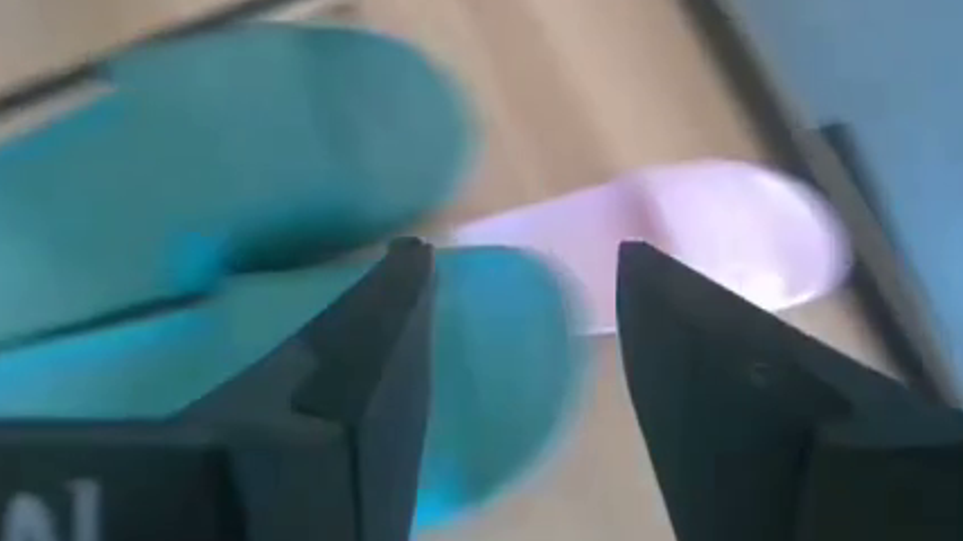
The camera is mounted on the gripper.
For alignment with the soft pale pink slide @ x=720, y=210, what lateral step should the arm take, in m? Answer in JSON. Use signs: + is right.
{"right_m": 0.161}
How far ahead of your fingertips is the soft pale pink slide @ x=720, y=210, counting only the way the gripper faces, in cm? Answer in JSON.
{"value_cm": 32.4}
